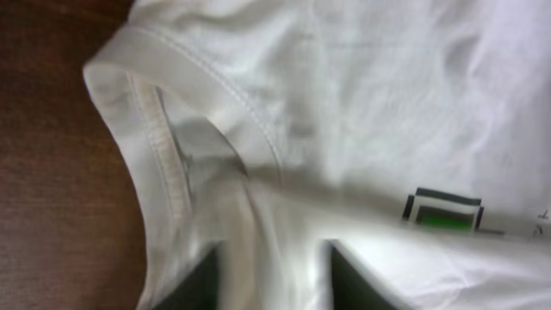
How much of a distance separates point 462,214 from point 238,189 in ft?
0.558

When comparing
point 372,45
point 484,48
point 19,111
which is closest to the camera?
point 19,111

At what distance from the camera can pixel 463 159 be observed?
7.47 inches

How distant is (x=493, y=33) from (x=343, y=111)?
112 mm

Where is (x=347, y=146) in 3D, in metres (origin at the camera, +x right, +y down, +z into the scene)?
(0.040, -0.005, 0.159)

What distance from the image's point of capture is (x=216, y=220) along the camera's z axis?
13.7 cm

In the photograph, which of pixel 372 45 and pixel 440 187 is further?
pixel 440 187

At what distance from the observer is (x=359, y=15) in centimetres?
14.5

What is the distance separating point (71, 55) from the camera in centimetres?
11.1

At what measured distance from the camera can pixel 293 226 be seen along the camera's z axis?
0.495 ft

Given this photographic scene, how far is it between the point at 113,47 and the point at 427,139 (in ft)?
0.582

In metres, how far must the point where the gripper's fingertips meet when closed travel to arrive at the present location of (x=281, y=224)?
0.052

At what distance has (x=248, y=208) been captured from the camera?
0.456 ft

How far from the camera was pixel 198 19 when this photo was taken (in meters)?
0.118

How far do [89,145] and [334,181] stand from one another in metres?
0.123

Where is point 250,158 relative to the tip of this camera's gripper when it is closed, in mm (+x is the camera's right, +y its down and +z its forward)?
(-12, -33, 44)

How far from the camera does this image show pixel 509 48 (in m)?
0.178

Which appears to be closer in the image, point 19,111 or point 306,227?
point 19,111

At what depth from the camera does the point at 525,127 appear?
199 millimetres

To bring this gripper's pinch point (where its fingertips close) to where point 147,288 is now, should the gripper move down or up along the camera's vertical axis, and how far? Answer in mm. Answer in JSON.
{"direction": "down", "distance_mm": 34}

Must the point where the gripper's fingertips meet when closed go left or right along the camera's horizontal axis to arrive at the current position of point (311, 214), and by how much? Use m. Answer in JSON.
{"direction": "right", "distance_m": 0.020}

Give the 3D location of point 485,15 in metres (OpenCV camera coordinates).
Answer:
(0.128, -0.086, 0.170)

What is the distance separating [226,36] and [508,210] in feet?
0.787

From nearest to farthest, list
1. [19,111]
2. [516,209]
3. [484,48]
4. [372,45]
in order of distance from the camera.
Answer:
[19,111] → [372,45] → [484,48] → [516,209]

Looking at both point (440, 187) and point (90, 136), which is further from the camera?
point (440, 187)

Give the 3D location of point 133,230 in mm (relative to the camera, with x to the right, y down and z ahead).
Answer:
(-69, 36, 133)

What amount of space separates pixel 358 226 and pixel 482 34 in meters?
0.139
